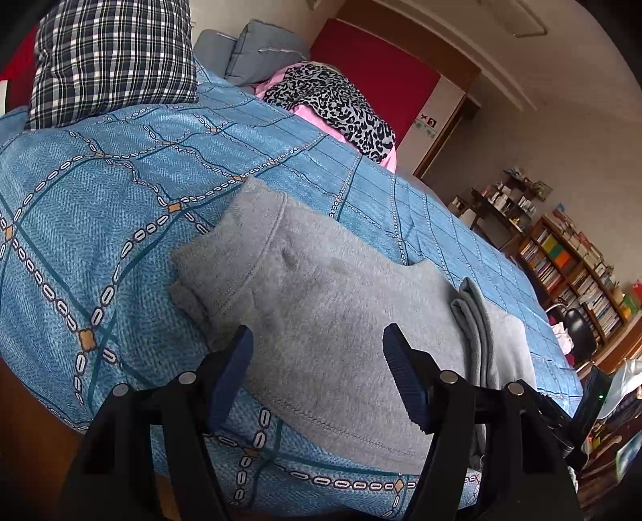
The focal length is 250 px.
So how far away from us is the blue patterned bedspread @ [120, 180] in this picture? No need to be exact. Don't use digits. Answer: six inches
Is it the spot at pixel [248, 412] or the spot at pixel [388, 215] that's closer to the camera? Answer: the spot at pixel [248, 412]
